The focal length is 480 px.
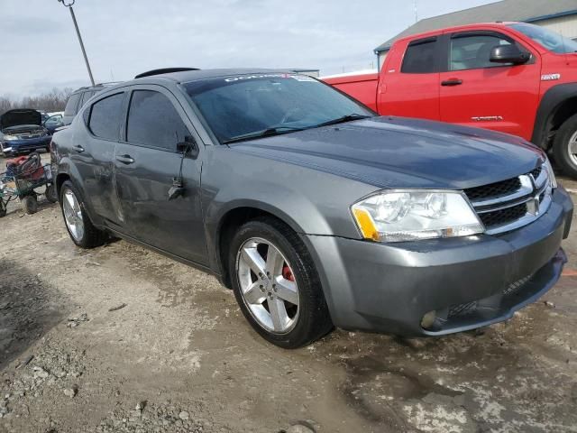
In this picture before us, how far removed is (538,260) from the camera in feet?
7.68

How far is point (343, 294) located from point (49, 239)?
4.78 metres

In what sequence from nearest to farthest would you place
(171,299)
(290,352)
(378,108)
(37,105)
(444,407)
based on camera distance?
(444,407), (290,352), (171,299), (378,108), (37,105)

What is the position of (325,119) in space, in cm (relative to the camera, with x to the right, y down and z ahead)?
(26, -68, 338)

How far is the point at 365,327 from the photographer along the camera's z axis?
2.30 meters

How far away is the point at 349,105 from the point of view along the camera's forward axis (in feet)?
12.4

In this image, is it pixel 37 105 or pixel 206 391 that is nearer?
pixel 206 391

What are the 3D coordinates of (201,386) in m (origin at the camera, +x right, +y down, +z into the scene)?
(-0.45, 0.88, 2.51)

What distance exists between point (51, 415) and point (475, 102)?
5094 mm

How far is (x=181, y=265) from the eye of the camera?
14.3 feet

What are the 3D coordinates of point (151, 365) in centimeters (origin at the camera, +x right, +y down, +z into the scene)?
(-78, 85, 277)

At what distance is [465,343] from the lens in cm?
263

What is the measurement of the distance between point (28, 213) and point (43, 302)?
15.0 feet

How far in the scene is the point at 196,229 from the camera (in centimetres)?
305

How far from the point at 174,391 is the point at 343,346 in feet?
3.10

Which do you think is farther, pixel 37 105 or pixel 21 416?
pixel 37 105

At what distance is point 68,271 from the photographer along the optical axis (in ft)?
15.0

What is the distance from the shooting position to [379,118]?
3.55m

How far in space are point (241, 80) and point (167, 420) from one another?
2317 mm

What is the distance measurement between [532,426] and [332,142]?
1.67 metres

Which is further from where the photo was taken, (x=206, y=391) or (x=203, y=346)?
(x=203, y=346)

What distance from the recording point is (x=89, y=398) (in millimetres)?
2525

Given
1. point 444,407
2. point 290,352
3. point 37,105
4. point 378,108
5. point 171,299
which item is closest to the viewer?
point 444,407
